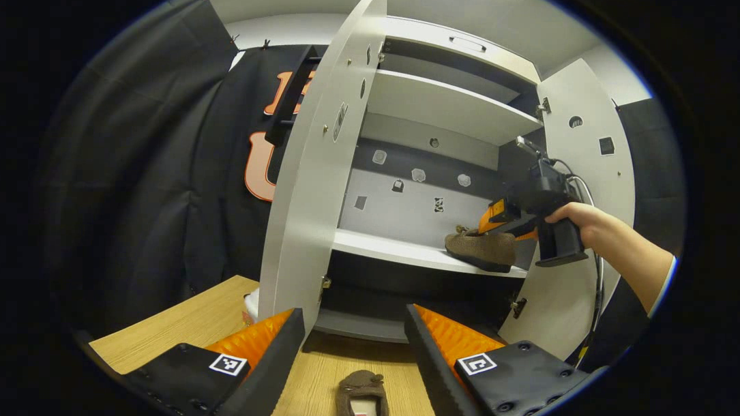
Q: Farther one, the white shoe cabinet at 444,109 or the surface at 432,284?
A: surface at 432,284
